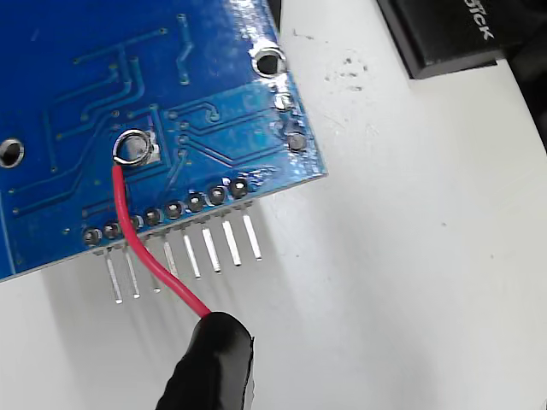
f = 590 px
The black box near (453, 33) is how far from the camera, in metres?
0.222 m, roughly.
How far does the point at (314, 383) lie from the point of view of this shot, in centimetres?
About 20.2 cm from the camera.
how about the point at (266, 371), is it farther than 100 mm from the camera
yes
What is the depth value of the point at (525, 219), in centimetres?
Roughly 21.9 cm from the viewpoint.
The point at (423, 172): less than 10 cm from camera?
no
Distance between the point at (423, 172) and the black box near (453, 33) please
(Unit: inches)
Looks like 2.3 in.
